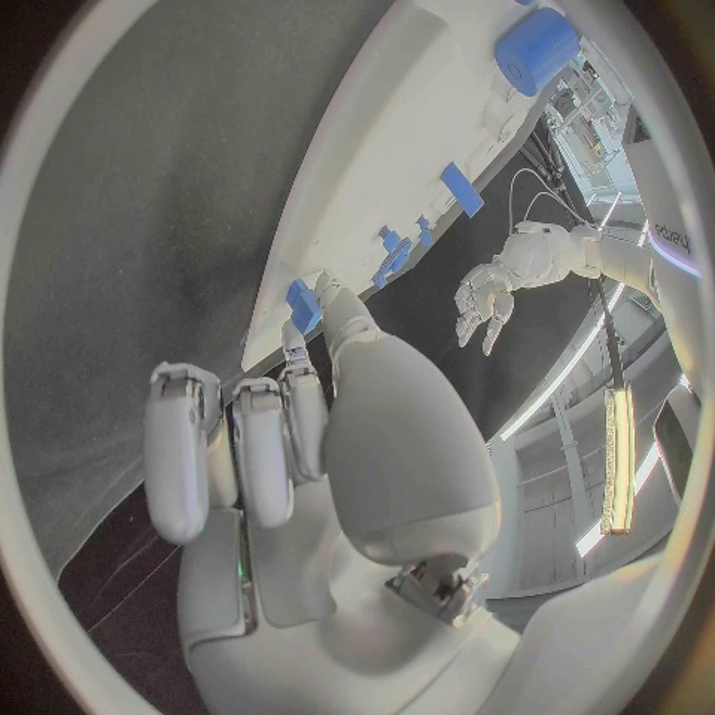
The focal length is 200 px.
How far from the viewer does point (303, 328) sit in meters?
0.13

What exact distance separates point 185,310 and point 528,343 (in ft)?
4.67

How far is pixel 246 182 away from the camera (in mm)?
53

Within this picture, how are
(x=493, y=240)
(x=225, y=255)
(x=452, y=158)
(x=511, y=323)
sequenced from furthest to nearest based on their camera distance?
(x=511, y=323) > (x=493, y=240) > (x=452, y=158) > (x=225, y=255)

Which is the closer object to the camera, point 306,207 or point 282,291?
point 306,207

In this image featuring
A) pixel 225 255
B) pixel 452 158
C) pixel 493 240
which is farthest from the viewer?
pixel 493 240

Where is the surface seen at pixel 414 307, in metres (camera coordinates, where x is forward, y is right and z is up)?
(1.008, 0.337, 0.208)

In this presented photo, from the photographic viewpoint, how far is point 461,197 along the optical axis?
0.12 meters

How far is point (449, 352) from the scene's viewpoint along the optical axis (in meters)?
1.05

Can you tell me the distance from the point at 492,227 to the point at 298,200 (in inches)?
36.69

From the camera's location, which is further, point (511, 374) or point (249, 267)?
point (511, 374)

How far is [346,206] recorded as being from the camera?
0.254 ft

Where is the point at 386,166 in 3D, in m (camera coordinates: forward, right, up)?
(0.072, 0.016, 0.067)

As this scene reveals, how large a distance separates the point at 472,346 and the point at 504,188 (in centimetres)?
67.9

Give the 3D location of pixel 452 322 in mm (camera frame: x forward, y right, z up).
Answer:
(979, 538, 147)

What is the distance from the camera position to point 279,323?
16.3cm

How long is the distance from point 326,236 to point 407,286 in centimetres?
97.3

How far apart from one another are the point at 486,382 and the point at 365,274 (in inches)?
45.24

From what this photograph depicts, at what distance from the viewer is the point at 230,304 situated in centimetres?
9.6

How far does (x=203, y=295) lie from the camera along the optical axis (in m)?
0.07

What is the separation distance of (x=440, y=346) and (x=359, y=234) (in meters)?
1.06

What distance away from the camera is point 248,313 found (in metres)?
0.12
